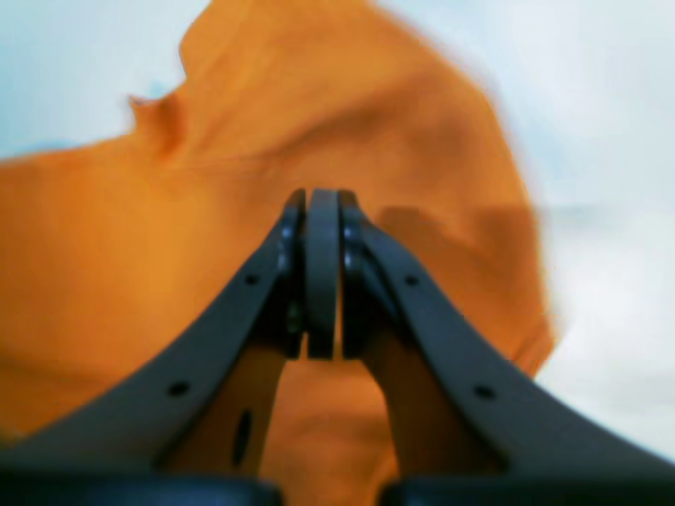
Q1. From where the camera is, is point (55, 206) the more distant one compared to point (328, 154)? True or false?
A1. true

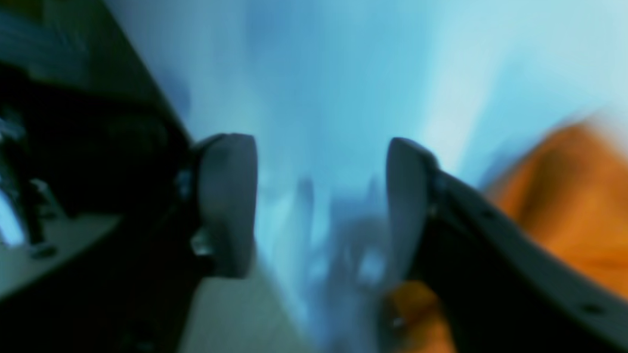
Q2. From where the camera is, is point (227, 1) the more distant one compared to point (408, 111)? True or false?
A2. true

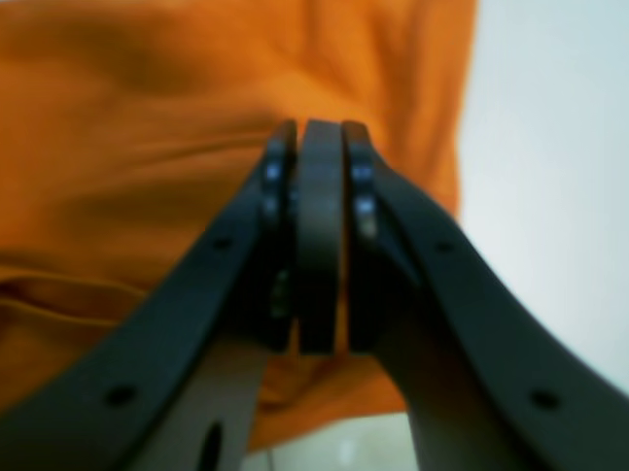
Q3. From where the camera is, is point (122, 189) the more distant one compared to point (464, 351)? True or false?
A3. true

